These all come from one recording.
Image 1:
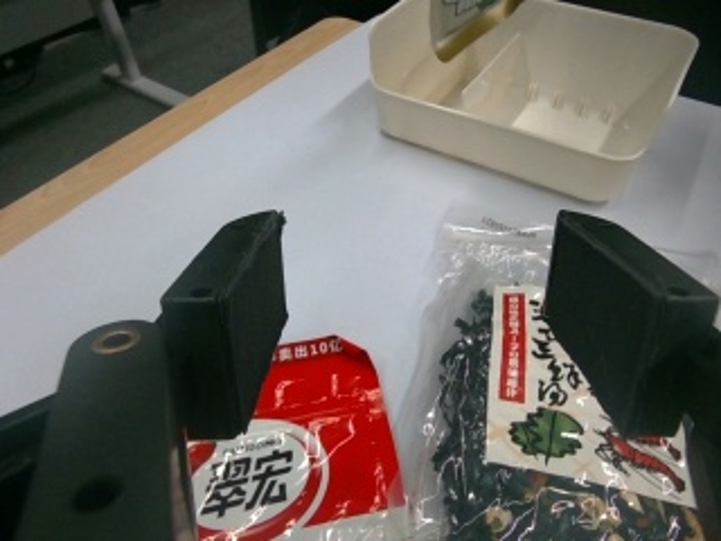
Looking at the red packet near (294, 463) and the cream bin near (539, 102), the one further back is the cream bin.
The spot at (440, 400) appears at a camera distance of 25.7 cm.
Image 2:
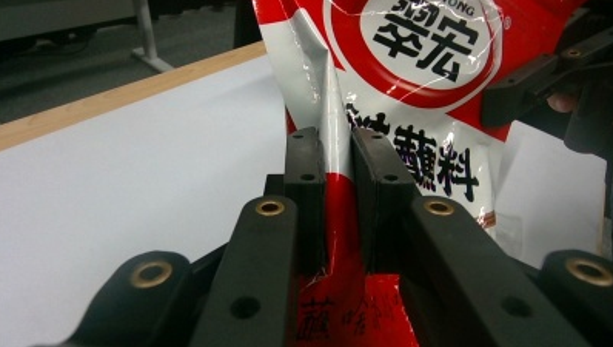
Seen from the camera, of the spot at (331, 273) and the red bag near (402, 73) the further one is the red bag near (402, 73).
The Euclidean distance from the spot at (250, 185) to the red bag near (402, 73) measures 22.3 cm.
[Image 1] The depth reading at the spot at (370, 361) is 28.2 cm.
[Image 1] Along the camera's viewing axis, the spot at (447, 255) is 34.5 cm out.
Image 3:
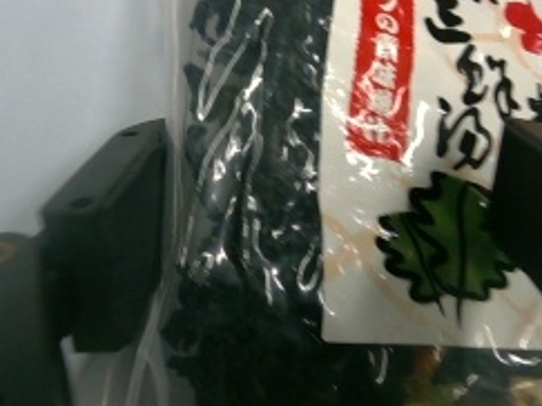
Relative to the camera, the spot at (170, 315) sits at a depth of 8.1 cm.
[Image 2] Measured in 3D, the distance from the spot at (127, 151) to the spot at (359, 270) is 32.5 cm.
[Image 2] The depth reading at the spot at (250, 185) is 33.4 cm.
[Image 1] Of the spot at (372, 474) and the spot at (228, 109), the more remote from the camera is the spot at (228, 109).
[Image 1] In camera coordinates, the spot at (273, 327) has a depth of 9.8 cm.
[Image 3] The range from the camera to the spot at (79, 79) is 10.4 cm.
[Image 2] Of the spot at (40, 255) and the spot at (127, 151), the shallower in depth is the spot at (40, 255).
